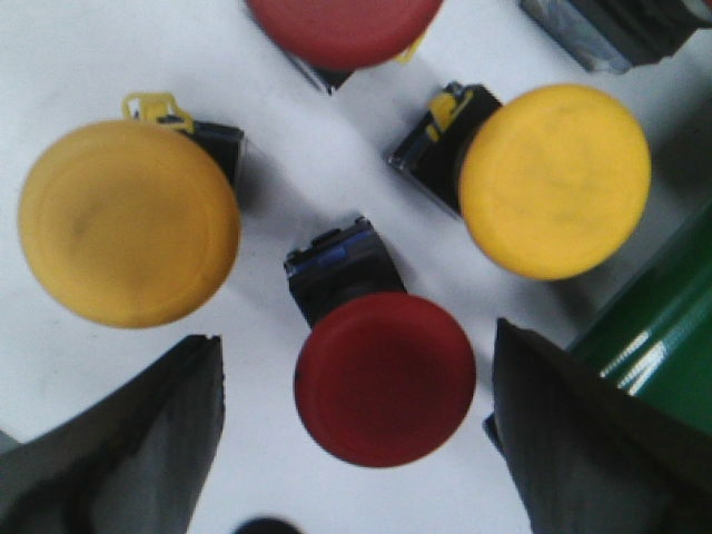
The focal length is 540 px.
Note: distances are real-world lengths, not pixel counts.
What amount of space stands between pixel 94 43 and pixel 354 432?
0.13 metres

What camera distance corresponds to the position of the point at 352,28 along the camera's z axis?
0.309 feet

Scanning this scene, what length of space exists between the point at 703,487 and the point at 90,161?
0.10m

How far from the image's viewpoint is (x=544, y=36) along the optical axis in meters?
0.17

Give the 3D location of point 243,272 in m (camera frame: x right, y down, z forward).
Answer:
(-0.037, 0.010, 0.179)

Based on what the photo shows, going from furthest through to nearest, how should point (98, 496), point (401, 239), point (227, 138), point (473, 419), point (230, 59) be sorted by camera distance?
point (473, 419) → point (401, 239) → point (230, 59) → point (227, 138) → point (98, 496)

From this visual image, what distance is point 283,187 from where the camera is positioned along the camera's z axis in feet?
0.57

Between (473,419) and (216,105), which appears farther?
(473,419)

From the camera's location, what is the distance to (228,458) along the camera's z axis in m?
0.19

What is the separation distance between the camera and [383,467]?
0.12m

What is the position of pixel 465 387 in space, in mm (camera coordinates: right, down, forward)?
(23, 30, 114)

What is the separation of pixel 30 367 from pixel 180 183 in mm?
120

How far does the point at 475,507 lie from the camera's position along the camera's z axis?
0.21 metres

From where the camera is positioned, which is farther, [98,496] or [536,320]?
[536,320]

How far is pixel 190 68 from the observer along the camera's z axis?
16.3cm

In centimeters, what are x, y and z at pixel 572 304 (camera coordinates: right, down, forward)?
(7.8, 2.2, 19.8)

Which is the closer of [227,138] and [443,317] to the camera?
[443,317]

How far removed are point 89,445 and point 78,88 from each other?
0.12 meters

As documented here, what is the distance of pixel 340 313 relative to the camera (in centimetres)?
11.0

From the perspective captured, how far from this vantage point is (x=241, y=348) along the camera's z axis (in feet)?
0.61

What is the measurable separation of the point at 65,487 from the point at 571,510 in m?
0.07

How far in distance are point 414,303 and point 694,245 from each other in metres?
0.07

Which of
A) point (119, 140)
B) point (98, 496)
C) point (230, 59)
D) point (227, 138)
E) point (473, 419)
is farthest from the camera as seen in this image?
point (473, 419)
